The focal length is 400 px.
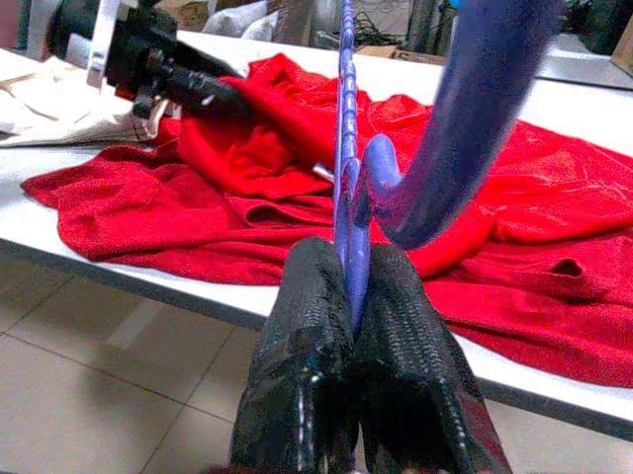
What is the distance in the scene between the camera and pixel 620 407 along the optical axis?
6.83 inches

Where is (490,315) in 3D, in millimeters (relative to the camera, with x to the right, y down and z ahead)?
(89, 40, 200)

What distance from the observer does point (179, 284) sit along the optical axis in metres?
0.223

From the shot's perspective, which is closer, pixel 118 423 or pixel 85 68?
pixel 85 68

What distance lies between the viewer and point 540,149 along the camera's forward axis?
345 mm

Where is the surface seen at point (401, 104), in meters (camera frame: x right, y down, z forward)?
(0.096, -0.143, 0.432)

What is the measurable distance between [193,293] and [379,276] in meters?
0.167

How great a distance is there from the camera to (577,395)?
0.177 m

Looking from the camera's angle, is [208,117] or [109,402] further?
[109,402]

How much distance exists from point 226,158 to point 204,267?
101mm

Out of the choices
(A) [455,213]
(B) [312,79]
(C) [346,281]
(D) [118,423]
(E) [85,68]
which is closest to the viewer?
(A) [455,213]

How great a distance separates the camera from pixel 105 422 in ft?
2.783

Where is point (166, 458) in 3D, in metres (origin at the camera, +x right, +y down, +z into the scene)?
(-0.295, 0.451, 0.803)

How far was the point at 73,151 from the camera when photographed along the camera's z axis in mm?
348

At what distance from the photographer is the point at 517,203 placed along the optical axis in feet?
0.954

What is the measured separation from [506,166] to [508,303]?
0.156m

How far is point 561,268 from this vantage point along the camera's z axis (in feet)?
0.700

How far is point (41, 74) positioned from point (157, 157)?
0.188 m

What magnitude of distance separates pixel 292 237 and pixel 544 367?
149 millimetres

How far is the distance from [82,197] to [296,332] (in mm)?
271

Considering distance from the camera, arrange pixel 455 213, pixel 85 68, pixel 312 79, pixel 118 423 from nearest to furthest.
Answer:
pixel 455 213 < pixel 85 68 < pixel 312 79 < pixel 118 423

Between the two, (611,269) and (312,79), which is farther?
(312,79)

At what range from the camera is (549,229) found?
26.1 centimetres
